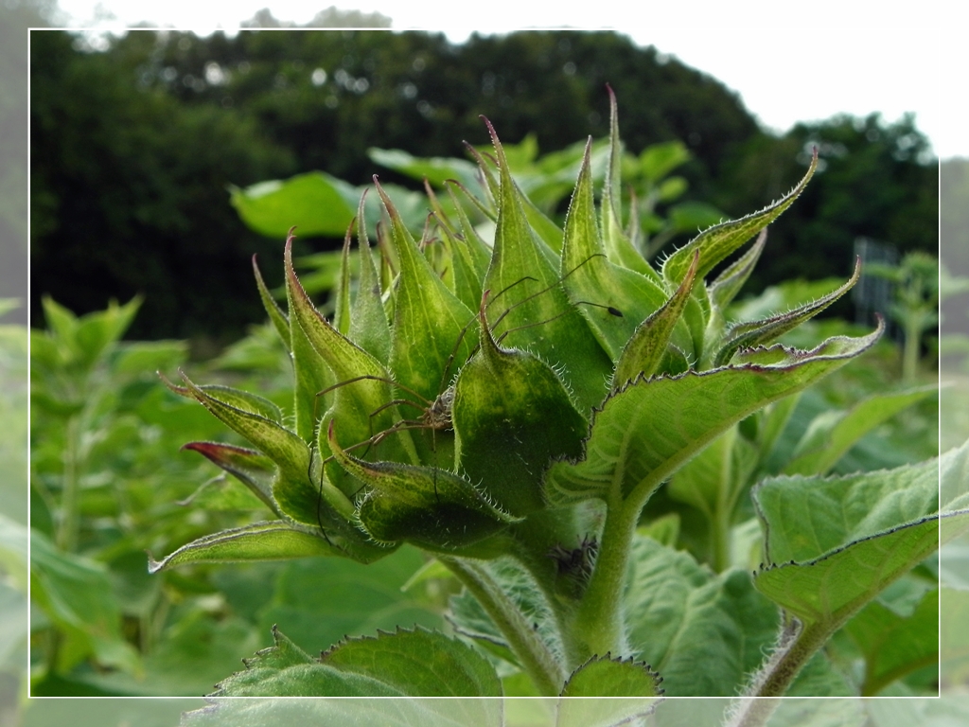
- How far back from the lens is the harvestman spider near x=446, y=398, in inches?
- 8.5 in
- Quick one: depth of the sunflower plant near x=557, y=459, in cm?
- 21.6 cm
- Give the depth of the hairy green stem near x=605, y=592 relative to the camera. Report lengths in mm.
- 237 mm
